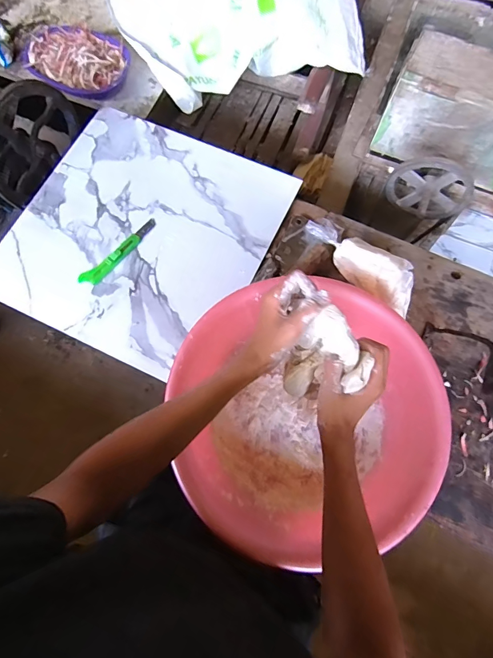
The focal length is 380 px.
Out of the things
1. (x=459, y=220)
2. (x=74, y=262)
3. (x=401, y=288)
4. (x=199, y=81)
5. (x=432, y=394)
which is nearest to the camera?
(x=432, y=394)

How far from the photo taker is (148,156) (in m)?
0.831

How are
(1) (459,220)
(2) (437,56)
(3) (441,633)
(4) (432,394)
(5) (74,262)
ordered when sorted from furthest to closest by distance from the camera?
(1) (459,220), (3) (441,633), (2) (437,56), (5) (74,262), (4) (432,394)

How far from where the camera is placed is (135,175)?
80.9 centimetres

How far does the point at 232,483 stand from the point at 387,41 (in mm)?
1399

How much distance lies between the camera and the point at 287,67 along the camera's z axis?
1.167m

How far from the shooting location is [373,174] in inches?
42.25

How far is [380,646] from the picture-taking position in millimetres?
346

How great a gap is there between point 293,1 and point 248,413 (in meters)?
1.093

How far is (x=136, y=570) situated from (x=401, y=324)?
19.52 inches

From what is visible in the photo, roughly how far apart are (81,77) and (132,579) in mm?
1245

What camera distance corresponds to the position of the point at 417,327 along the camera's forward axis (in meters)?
0.728

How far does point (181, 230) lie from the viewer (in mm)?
768

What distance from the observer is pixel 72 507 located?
0.357 meters

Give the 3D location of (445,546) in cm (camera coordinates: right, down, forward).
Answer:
(73.3, 80.0, 140.3)

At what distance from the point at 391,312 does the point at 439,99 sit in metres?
0.574

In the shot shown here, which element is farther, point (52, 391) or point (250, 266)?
point (52, 391)

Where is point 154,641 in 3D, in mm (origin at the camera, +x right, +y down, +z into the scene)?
(-61, 207, 251)

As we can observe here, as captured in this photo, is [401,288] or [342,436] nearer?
[342,436]

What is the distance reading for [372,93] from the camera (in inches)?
46.75

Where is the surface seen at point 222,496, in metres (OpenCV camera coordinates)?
(-0.035, 0.247, 0.562)

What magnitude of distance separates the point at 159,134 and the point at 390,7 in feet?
3.590

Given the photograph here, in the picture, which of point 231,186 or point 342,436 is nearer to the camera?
point 342,436
